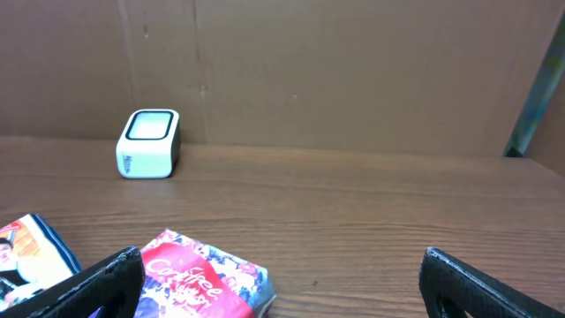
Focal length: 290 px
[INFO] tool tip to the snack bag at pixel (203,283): 0.162 m
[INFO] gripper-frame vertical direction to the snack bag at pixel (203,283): down
